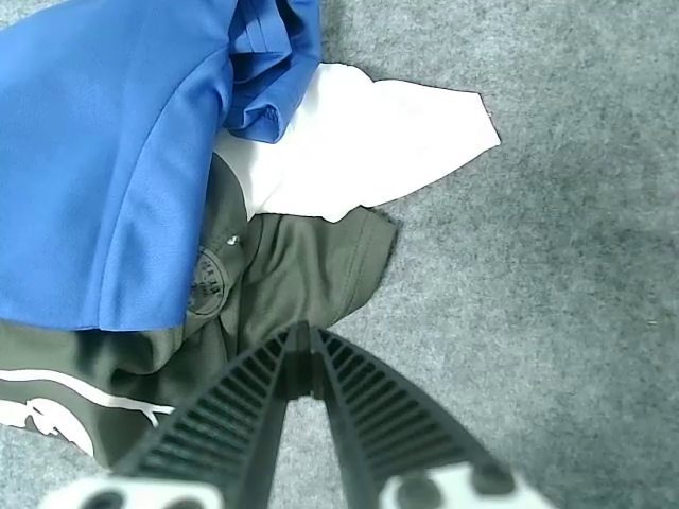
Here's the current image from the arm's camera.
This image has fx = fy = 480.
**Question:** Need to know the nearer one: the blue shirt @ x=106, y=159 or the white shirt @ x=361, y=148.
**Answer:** blue shirt

